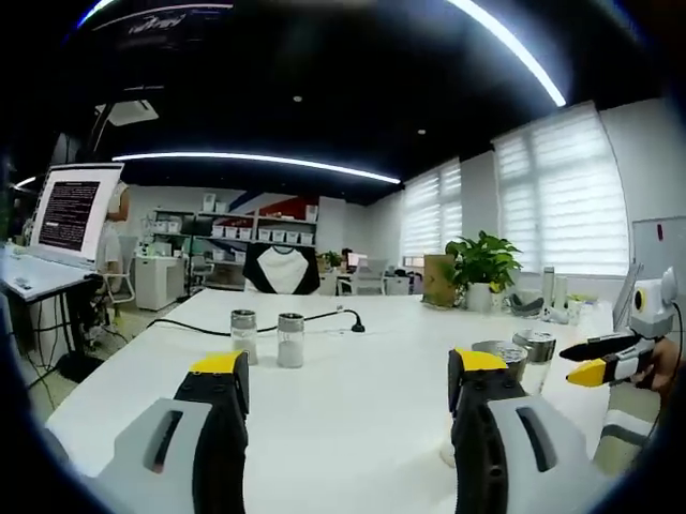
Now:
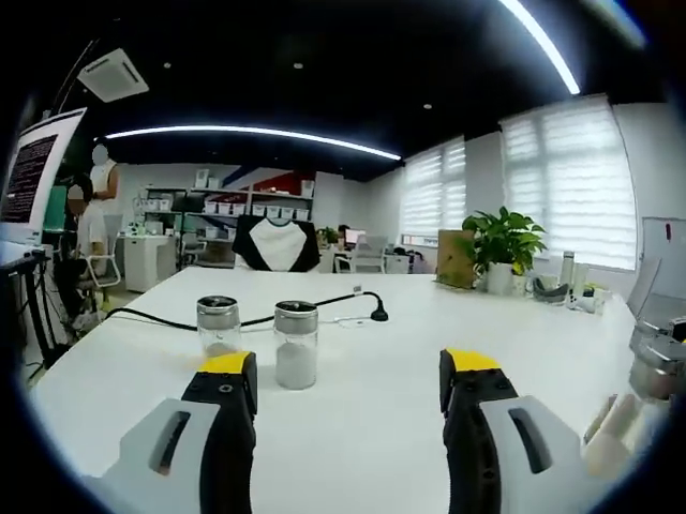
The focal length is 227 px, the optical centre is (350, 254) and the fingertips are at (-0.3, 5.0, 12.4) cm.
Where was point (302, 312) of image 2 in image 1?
[296, 319]
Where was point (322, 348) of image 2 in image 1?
[311, 353]
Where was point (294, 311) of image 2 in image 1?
[290, 318]
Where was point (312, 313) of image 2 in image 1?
[299, 321]
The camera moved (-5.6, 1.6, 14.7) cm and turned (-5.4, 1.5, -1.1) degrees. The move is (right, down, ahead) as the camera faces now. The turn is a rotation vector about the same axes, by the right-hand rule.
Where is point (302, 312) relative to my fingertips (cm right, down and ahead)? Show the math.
Match in image 1: (296, 319)
Lens distortion: too large to triangulate
Estimated depth ~ 20.7 cm
Right of the camera ~ -4.5 cm
Down from the camera ~ 5.5 cm
From the fingertips = (right, down, depth) - fingertips = (-4.5, 5.5, 20.7) - (-0.3, 5.0, 12.4) = (-4.2, 0.5, 8.3) cm
Would the fingertips close on that exact spot? no
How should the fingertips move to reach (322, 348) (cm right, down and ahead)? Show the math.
Match in image 1: (311, 353)
Lens distortion: too large to triangulate
Estimated depth ~ 30.3 cm
Right of the camera ~ -4.1 cm
Down from the camera ~ 13.4 cm
From the fingertips = (right, down, depth) - fingertips = (-4.1, 13.4, 30.3) - (-0.3, 5.0, 12.4) = (-3.8, 8.4, 17.9) cm
Would the fingertips close on that exact spot? no
